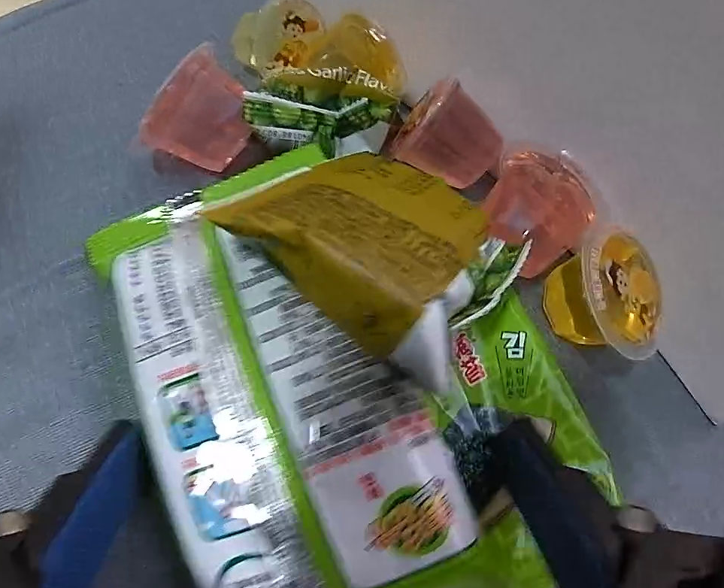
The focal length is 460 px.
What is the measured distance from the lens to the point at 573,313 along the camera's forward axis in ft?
0.440

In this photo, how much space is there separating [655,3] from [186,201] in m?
0.145

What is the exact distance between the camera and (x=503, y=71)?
0.144 m

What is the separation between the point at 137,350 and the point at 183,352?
0.012 m

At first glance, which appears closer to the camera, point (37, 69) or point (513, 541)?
point (513, 541)

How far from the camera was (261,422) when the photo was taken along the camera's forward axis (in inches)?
3.55

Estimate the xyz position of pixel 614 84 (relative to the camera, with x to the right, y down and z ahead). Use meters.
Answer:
(0.078, -0.063, 0.115)

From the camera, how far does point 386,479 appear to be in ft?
0.294

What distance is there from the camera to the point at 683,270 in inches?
5.06

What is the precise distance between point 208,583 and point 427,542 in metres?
0.046

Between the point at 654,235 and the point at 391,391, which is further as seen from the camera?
the point at 654,235

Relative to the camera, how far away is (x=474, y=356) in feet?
0.388

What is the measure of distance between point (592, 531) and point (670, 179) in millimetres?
107

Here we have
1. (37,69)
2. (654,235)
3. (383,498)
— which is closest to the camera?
(383,498)

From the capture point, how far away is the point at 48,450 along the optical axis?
0.318 feet

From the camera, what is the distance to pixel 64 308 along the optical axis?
11.6cm

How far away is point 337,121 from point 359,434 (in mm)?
101

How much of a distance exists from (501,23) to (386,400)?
12.6 centimetres

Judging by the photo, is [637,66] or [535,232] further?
[535,232]

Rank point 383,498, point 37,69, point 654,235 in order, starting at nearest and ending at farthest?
point 383,498
point 654,235
point 37,69

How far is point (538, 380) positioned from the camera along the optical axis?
119 millimetres

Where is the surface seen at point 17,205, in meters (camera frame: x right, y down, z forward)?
(-0.121, -0.032, 0.128)

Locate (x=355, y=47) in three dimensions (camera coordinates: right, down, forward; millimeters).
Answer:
(-1, -95, 160)
